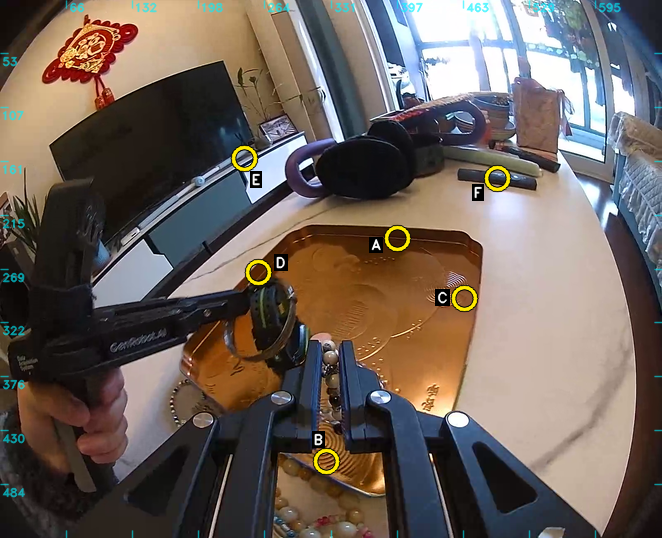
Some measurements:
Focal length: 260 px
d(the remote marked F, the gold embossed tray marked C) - 0.285 meters.
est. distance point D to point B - 0.235 meters.
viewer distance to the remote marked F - 0.339 meters.
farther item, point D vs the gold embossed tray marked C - Point D.
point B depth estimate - 0.138 meters.
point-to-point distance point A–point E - 1.365 meters.
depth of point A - 0.289 meters.
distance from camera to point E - 1.321 meters.
